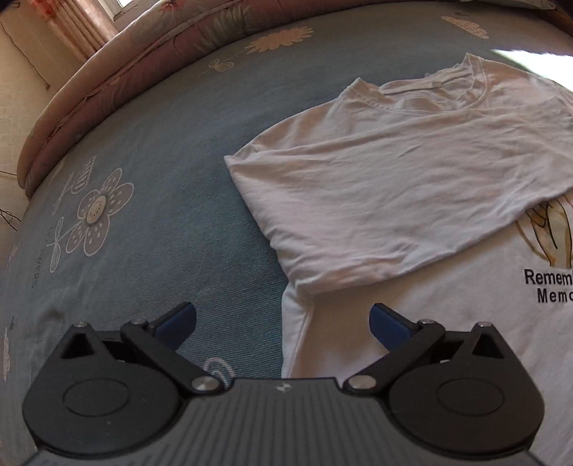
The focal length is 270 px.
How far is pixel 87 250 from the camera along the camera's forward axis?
0.31 m

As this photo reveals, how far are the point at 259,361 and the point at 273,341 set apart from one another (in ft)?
0.06

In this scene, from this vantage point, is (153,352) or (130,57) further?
(130,57)

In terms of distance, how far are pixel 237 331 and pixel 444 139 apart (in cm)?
24.5

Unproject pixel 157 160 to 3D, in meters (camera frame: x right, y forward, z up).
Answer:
(-0.182, 0.341, 0.117)

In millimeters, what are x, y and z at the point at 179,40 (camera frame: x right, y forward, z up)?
(-266, 496, 513)

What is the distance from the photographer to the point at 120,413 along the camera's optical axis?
42 mm

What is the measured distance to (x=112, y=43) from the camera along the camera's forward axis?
46.4 centimetres

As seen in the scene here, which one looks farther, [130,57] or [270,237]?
[130,57]

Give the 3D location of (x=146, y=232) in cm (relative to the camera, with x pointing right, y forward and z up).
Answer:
(-15.6, 27.5, 1.1)

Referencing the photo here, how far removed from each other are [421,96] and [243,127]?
215mm

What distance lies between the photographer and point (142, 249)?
0.26 m

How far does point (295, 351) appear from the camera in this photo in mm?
165

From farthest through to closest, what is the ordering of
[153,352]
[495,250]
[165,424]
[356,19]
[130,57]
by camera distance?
[130,57]
[356,19]
[495,250]
[153,352]
[165,424]

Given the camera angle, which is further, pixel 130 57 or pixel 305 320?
pixel 130 57

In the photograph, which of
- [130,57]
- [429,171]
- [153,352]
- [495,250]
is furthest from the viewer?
[130,57]

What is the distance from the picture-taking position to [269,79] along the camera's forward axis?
0.35 metres

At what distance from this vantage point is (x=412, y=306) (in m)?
0.16

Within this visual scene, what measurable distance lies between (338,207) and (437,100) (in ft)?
0.60

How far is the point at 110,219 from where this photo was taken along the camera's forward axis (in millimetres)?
320

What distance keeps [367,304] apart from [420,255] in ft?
0.17

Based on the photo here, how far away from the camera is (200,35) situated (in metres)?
0.49

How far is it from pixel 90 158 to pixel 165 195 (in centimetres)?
41.0
